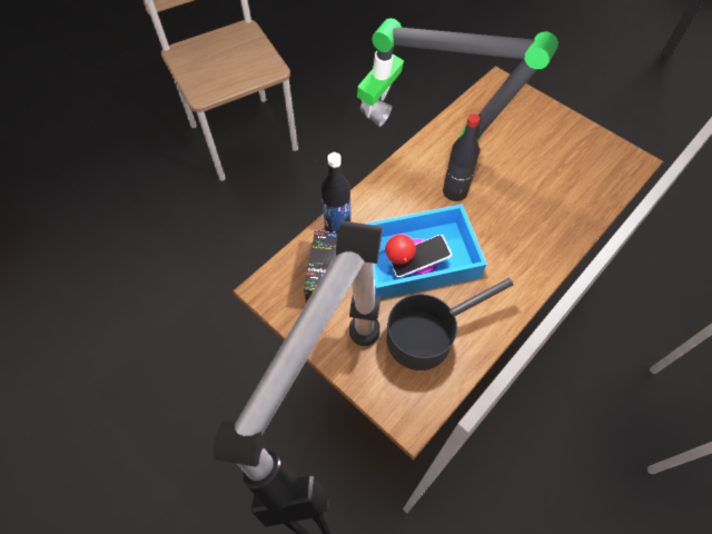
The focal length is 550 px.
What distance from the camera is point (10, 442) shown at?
1.977 meters

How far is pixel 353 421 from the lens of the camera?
201.3 centimetres

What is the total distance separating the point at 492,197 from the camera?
1637 millimetres

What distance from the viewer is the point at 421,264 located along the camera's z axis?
4.810 ft

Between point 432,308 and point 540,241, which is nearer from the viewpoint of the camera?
point 432,308

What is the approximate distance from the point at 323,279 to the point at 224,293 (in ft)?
4.955

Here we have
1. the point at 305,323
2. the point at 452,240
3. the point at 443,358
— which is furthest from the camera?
the point at 452,240

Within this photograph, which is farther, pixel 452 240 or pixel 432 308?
pixel 452 240

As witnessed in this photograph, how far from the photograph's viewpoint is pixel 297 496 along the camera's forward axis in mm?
925

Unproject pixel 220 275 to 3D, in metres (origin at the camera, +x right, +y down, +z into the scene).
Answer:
(-0.572, 0.035, 2.318)

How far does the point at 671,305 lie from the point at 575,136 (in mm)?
957

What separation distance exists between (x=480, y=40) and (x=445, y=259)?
1.859ft

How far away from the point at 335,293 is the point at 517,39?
0.825 metres

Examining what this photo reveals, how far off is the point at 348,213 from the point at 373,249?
0.664m

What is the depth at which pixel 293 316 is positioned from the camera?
56.87 inches

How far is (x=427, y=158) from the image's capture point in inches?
67.43

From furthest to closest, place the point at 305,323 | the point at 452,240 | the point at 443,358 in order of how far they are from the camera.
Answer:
the point at 452,240, the point at 443,358, the point at 305,323

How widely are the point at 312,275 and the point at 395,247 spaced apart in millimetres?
228

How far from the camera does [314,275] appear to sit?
1416mm

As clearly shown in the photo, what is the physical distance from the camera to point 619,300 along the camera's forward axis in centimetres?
225.6

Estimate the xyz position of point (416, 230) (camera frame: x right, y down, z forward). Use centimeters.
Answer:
(17.4, -10.4, 157.5)

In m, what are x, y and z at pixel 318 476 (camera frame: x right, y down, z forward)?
(-0.131, 0.734, 1.918)
